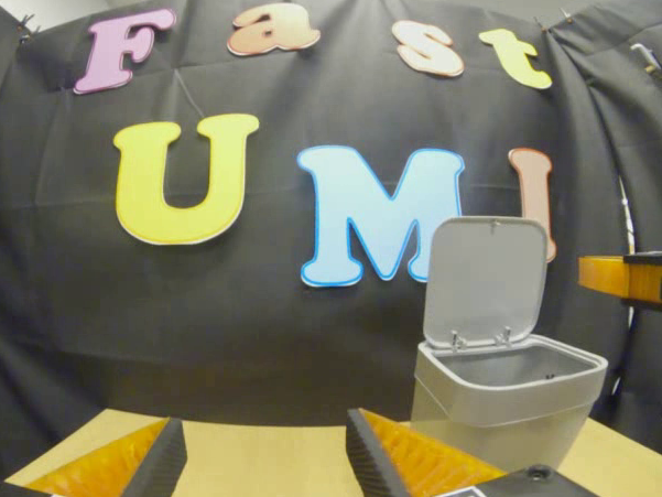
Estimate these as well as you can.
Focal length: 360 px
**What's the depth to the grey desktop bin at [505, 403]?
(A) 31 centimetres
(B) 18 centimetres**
A

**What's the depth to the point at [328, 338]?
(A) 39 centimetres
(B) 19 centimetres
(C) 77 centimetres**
C

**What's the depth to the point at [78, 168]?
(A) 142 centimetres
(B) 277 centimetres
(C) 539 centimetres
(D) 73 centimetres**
D

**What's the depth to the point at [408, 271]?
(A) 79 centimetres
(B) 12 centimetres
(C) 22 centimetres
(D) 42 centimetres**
A

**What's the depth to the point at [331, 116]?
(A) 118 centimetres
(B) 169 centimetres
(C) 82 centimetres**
C

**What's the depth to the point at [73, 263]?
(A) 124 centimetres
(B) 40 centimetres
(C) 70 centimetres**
C

